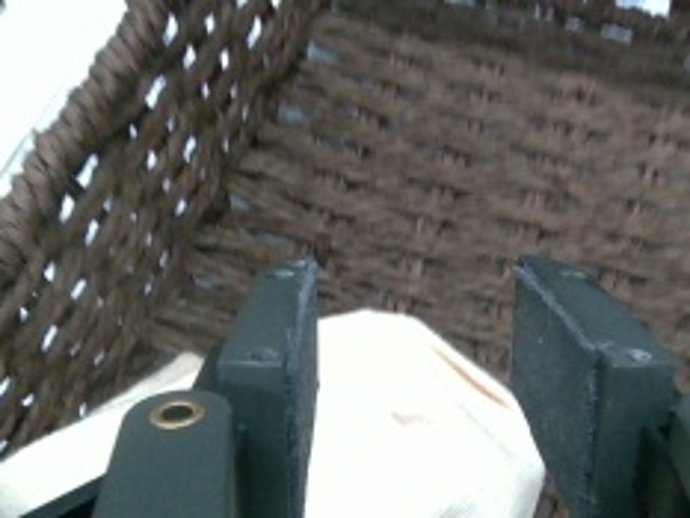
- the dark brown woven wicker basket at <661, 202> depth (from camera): 7 inches
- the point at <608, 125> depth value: 7 inches
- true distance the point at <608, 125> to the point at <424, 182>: 2 inches
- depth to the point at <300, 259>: 7 inches
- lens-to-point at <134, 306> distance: 6 inches
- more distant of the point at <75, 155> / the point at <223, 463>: the point at <75, 155>
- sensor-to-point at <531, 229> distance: 7 inches
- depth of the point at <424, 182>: 7 inches
